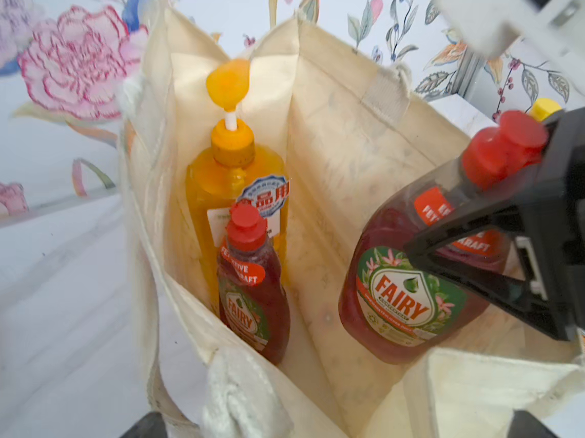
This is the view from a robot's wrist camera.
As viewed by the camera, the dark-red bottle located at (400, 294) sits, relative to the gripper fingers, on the right.
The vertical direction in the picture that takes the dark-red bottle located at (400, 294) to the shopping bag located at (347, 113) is up.
